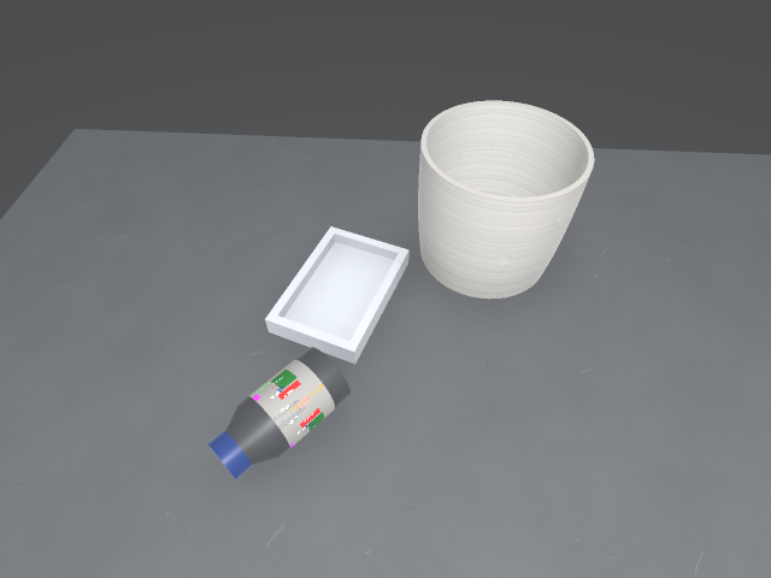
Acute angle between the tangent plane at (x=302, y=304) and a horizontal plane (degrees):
1
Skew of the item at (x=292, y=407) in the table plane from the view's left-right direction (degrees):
46
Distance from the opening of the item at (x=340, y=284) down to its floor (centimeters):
1
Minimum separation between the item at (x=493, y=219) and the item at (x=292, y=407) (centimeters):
13
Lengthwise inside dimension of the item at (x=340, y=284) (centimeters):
10
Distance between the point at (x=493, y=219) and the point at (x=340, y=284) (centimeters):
15
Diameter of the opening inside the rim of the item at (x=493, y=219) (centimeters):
12
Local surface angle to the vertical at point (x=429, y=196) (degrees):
1
